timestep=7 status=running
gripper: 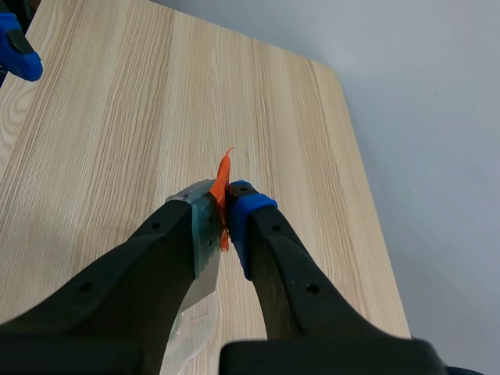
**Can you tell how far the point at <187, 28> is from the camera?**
0.595 metres

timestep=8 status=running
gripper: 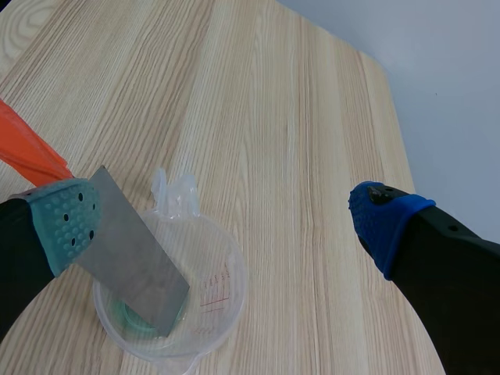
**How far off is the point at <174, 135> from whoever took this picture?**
0.341 metres

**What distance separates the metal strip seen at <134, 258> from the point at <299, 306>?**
0.195 metres

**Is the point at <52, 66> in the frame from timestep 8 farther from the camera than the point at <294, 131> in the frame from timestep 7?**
no

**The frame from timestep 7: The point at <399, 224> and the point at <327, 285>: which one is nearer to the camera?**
the point at <327, 285>

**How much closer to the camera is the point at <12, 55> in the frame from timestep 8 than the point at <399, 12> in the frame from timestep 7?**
0.315 metres

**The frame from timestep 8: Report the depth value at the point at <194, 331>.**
0.258 metres

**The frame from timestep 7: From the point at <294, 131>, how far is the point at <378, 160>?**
0.374 metres

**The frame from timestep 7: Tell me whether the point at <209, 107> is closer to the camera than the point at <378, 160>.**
yes

